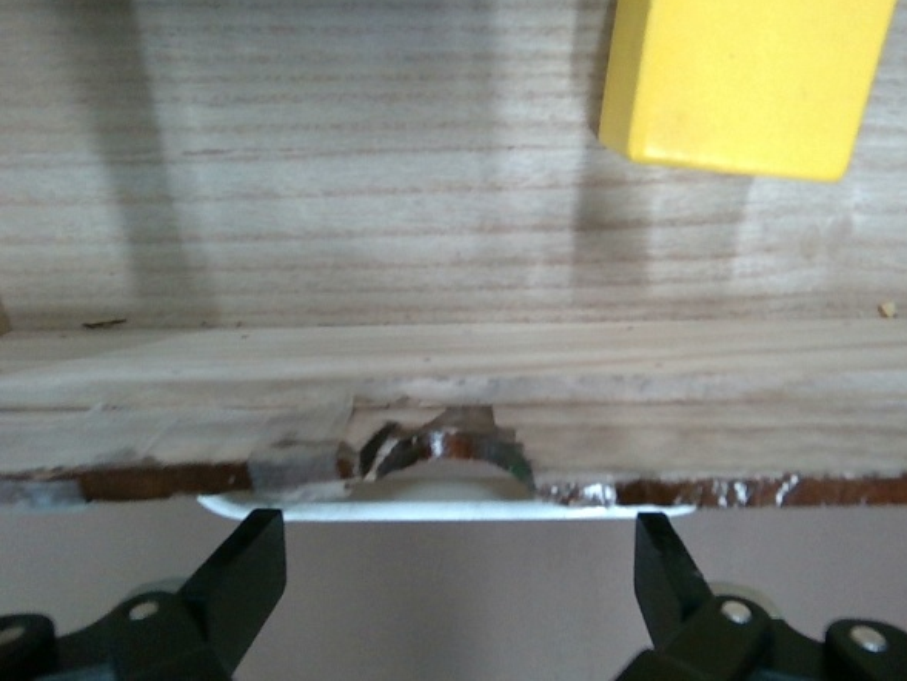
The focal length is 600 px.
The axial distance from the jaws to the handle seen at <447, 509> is 15 mm.
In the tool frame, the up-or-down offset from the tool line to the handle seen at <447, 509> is 3 mm up.
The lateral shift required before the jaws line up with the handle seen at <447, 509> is 5 mm left.
